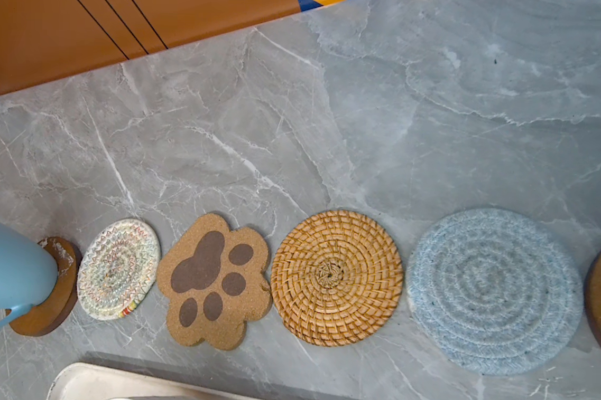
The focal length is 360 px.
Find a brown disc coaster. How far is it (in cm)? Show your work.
Location: (337, 265)
Opposite edges: (315, 215), (357, 341)
Span in pixels = √((357 - 315)² + (341 - 215)²) = 133 px
Actual span ≈ 10.5 cm
Depth = focal length × actual span / span in pixels = 360 × 10.5 / 133 = 28.4 cm
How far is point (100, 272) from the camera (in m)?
0.385
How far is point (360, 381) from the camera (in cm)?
26.1
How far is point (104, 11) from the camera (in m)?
0.474
